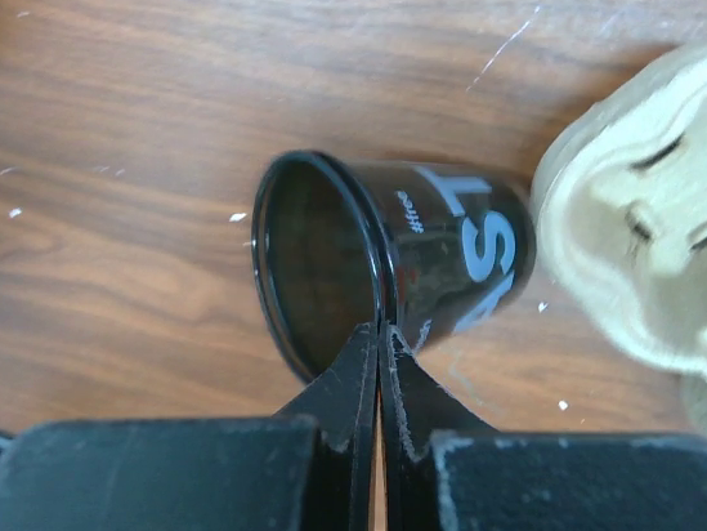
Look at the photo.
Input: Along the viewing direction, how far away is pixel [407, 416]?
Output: about 81 mm
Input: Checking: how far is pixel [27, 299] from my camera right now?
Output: about 354 mm
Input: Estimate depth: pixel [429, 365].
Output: about 296 mm
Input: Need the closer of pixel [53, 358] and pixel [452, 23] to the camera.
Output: pixel [452, 23]
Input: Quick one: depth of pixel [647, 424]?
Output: about 275 mm
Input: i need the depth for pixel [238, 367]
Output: about 331 mm
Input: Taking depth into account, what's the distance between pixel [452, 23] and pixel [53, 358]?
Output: about 344 mm
